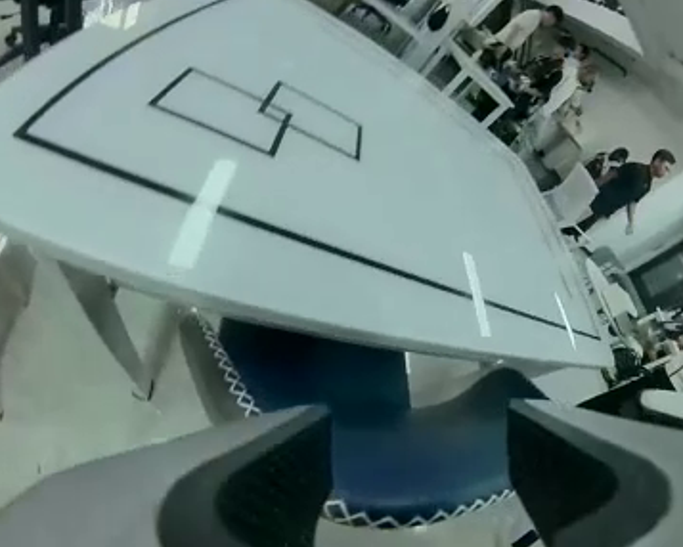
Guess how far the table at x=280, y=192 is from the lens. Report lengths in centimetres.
About 19.7 cm.
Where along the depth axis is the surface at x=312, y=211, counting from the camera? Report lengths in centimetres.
About 20.3 cm.
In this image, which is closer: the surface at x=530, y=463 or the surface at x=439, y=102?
The surface at x=530, y=463.
